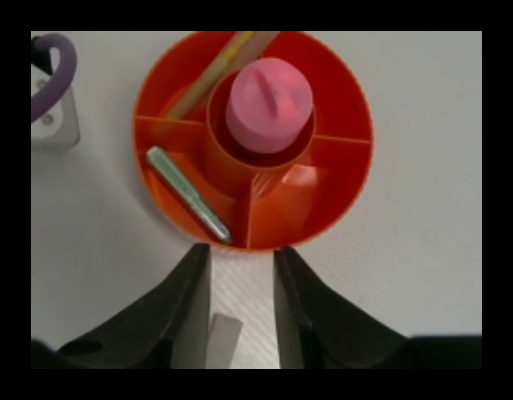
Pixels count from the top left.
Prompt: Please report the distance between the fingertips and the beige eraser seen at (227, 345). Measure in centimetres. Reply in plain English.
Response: Distance from the fingertips to the beige eraser seen at (227, 345): 22.7 centimeters.

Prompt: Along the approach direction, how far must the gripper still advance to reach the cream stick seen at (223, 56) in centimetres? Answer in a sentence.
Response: Measured along the approach axis, the fingertips are short of the cream stick seen at (223, 56) by 18.7 centimeters.

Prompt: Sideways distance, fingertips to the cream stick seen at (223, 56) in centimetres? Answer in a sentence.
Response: The arm's lateral step to align the jaws with the cream stick seen at (223, 56) is 1.3 centimeters to the left.

